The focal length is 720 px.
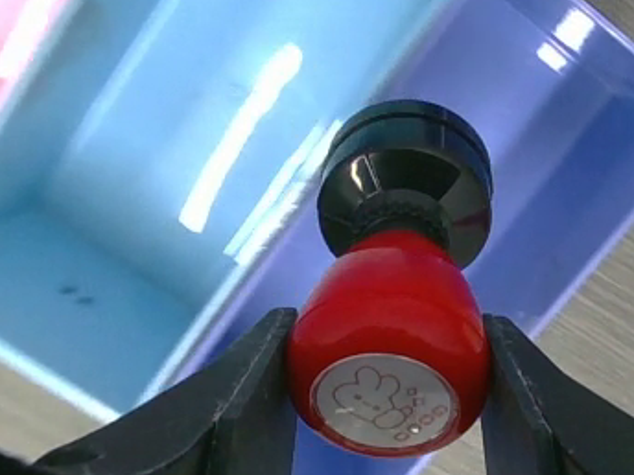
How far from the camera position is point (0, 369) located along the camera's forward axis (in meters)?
0.295

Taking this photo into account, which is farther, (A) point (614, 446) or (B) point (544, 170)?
(B) point (544, 170)

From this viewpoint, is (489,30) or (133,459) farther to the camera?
(489,30)

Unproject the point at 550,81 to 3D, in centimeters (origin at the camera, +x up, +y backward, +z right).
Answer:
(5.4, -24.1, 8.0)

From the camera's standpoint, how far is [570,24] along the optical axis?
198mm

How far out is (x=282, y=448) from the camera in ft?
0.368

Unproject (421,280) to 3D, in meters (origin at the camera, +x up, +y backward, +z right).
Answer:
(-0.007, -0.119, 0.017)

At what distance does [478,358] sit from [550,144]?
0.502 ft

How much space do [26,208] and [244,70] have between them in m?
0.089

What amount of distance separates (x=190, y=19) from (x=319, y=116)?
0.053m

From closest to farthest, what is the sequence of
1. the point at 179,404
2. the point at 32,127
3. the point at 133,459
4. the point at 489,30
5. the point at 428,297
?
the point at 133,459
the point at 179,404
the point at 428,297
the point at 32,127
the point at 489,30

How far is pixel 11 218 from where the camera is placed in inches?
9.88

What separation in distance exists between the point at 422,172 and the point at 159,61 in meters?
0.132

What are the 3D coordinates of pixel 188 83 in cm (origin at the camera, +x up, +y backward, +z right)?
(5.2, -25.3, -4.3)

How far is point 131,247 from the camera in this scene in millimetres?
272

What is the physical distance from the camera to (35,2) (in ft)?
0.821

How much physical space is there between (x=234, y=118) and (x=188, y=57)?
0.025m

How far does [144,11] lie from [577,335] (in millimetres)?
192

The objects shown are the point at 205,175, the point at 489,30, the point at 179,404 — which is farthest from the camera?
the point at 205,175

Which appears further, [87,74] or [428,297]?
[87,74]

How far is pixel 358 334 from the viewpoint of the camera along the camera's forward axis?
0.113m

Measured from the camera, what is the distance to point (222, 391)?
0.099 m

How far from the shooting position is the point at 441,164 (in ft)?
0.496
